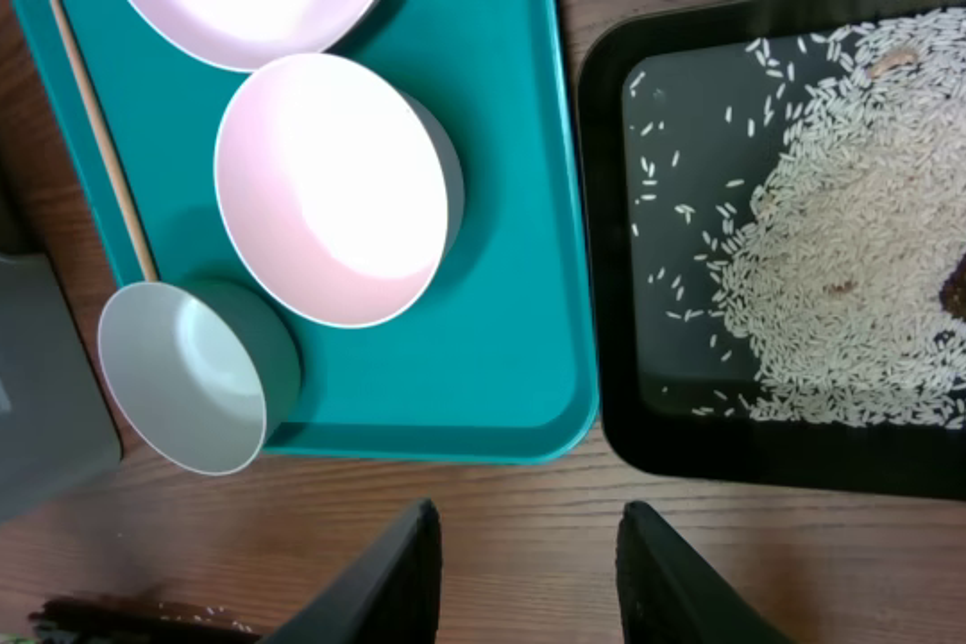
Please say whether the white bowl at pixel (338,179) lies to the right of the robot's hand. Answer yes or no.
No.

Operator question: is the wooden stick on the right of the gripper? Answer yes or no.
No.

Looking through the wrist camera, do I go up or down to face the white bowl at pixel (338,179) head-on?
up

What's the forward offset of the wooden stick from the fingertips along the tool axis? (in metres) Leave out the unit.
0.29

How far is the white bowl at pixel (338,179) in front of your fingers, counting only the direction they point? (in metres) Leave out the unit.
0.23

